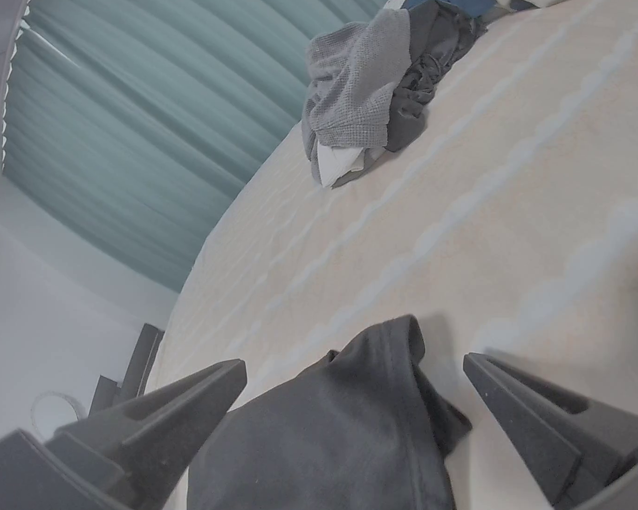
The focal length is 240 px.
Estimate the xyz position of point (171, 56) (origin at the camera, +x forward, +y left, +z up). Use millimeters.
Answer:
(1044, 909, 1138)

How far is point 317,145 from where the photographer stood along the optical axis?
0.32m

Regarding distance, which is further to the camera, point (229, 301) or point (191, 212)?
point (191, 212)

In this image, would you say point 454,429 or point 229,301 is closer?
point 454,429

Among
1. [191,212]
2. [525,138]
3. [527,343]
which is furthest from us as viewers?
[191,212]

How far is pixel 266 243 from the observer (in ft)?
1.34

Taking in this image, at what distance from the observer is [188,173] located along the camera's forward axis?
159.3 centimetres

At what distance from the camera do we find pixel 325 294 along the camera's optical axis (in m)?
0.21

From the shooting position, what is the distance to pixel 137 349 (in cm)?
195.4

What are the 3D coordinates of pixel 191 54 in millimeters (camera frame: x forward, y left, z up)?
(1055, 775, 1130)

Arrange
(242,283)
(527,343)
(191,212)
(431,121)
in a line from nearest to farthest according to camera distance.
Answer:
(527,343), (431,121), (242,283), (191,212)

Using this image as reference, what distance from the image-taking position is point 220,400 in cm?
7.9

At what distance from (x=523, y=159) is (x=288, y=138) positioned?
105.7 cm

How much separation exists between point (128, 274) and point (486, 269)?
9.721ft

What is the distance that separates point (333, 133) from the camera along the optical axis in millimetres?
221

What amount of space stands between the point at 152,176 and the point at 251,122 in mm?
892

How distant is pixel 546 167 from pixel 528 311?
3.28 inches

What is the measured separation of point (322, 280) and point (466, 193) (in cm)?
14.0

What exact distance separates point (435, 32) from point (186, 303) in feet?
3.41

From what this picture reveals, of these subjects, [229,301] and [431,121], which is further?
[229,301]

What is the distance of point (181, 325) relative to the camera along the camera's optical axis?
2.478ft

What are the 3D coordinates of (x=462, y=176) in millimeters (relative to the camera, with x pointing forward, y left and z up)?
(144, -98, 54)

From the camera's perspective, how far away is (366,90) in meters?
0.20
